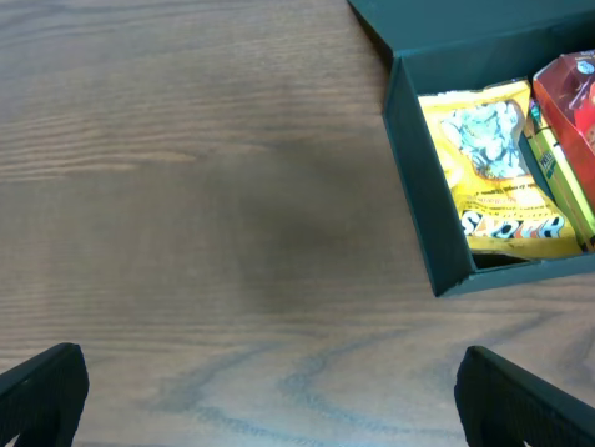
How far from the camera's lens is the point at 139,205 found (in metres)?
0.382

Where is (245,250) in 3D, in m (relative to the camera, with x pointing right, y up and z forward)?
(-0.047, -0.024, 0.360)

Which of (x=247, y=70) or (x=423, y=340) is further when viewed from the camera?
(x=247, y=70)

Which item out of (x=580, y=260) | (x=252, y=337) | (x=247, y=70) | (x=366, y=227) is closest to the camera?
(x=580, y=260)

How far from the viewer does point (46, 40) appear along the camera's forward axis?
46.3 cm

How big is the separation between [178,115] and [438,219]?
274mm

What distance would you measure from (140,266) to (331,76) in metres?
0.266

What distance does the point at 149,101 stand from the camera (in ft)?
1.387

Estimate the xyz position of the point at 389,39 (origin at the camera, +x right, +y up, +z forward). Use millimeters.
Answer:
(76, 152, 340)

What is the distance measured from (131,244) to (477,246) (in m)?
0.295

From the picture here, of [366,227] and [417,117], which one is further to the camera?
[366,227]

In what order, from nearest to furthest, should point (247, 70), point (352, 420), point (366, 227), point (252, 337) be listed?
1. point (352, 420)
2. point (252, 337)
3. point (366, 227)
4. point (247, 70)

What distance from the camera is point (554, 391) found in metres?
0.074

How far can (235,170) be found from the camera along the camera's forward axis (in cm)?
38.8

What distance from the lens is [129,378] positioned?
0.328 meters

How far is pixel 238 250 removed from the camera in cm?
36.1

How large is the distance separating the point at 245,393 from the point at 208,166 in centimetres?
20.9

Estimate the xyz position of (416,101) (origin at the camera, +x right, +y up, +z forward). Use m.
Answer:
(0.088, 0.091, 0.309)

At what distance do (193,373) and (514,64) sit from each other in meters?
0.381

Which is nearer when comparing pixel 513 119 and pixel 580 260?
pixel 580 260

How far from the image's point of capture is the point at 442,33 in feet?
1.114

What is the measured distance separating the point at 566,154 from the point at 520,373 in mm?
303

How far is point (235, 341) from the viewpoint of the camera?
1.097 feet
